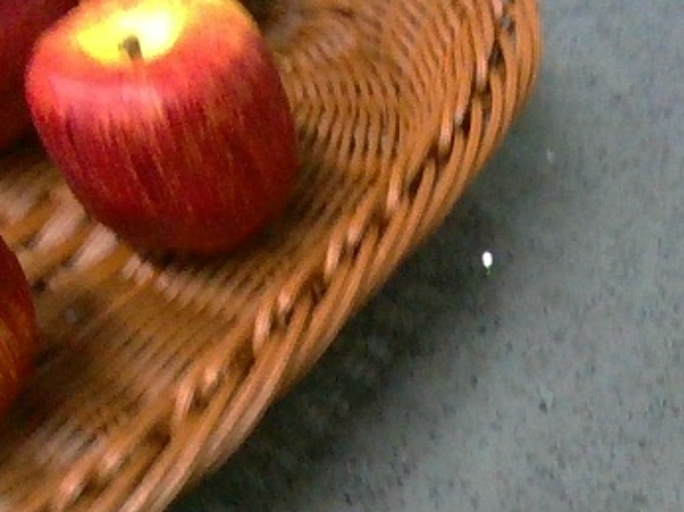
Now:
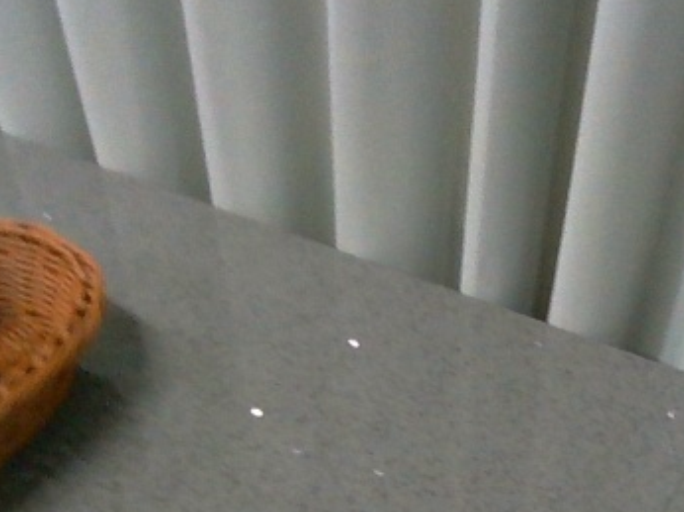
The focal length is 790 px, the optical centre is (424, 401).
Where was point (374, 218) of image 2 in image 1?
out of view
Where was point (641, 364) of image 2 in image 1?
out of view
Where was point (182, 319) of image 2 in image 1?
[593, 52]
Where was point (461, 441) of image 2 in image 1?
out of view
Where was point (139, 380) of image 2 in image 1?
[542, 168]
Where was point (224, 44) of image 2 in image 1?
out of view
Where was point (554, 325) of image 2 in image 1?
out of view
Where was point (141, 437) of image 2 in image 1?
[571, 293]
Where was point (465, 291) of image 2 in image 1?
out of view
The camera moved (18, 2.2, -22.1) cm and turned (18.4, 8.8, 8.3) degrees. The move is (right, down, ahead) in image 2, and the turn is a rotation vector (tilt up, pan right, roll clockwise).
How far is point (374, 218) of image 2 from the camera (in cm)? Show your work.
Match in image 1: out of view, so can't triangulate
Estimated depth ≈ 62.9 cm
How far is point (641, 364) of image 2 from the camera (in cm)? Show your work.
Match in image 1: out of view, so can't triangulate
Estimated depth ≈ 55.2 cm
